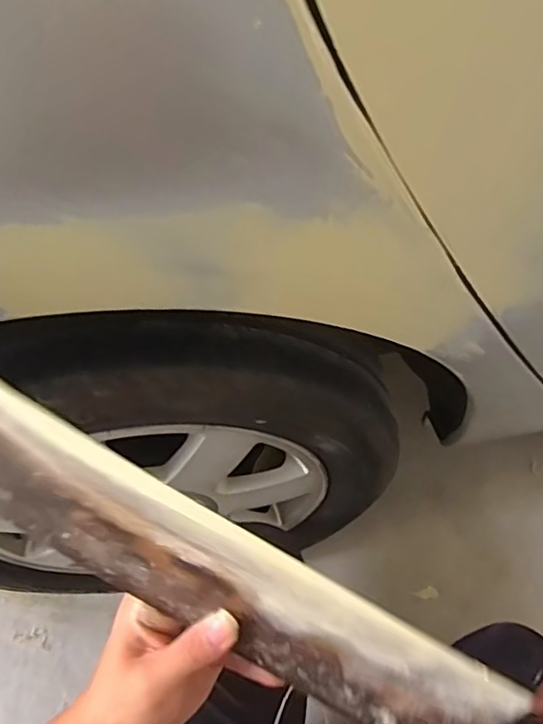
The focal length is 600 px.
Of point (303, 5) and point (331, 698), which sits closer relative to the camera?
point (303, 5)

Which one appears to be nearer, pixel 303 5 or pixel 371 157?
pixel 303 5

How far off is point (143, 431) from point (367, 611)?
1.016 feet

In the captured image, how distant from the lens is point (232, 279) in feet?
1.154

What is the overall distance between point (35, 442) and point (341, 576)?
28.20 inches

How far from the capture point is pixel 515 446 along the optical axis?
1001mm

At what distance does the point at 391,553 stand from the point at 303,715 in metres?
0.358

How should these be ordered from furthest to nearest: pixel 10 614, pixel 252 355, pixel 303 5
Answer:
1. pixel 10 614
2. pixel 252 355
3. pixel 303 5

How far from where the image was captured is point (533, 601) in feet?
2.926

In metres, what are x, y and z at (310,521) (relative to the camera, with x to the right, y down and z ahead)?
(0.055, 0.222, 0.787)

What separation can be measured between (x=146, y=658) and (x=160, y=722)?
3.8 cm

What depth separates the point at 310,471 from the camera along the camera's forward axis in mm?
671

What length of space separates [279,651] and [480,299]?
25.9 centimetres

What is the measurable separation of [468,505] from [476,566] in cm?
9.8

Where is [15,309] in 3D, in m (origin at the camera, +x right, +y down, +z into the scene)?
(-0.139, -0.026, 0.340)

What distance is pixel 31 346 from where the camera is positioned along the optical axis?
0.464 meters

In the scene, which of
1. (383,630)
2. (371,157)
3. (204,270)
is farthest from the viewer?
(204,270)

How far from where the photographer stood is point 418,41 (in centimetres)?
27.2

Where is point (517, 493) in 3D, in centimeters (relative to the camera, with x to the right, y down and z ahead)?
(41.5, 22.6, 96.1)

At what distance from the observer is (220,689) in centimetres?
53.6

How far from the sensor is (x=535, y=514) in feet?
3.111

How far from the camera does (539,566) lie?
0.913 meters

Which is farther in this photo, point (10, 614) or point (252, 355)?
point (10, 614)
